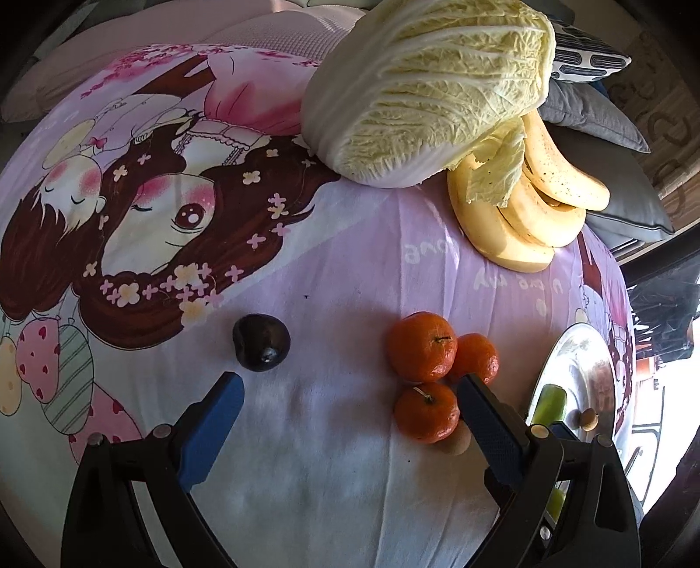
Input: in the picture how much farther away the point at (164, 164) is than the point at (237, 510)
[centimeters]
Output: 3.7 centimetres.
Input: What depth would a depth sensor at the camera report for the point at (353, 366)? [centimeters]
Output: 14.9 centimetres.
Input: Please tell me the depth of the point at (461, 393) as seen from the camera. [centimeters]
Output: 10.6 centimetres.
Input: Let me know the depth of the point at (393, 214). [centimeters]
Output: 18.4 centimetres.
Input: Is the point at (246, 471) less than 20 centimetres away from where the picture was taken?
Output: Yes.
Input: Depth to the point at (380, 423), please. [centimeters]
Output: 14.5 centimetres.
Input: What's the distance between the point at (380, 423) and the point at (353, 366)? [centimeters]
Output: 3.8 centimetres.
